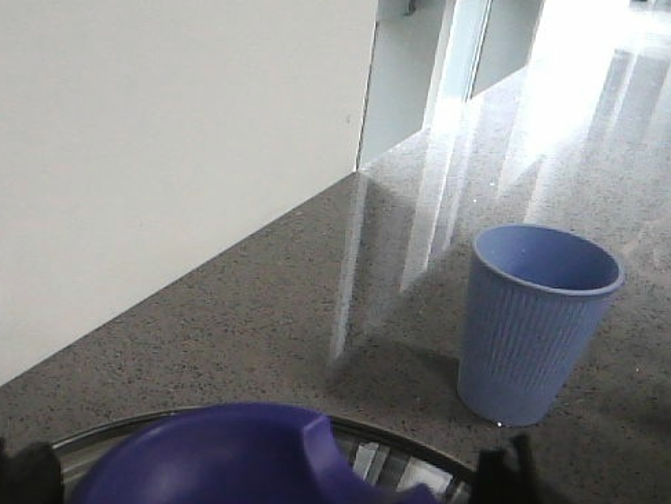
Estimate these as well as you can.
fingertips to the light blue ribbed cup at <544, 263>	13.7 inches.
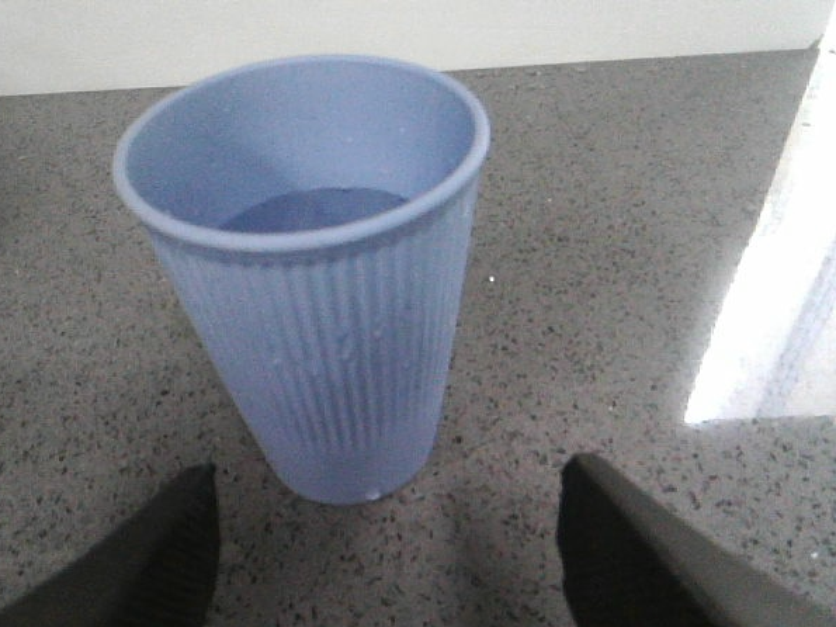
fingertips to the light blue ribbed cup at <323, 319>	1.7 inches.
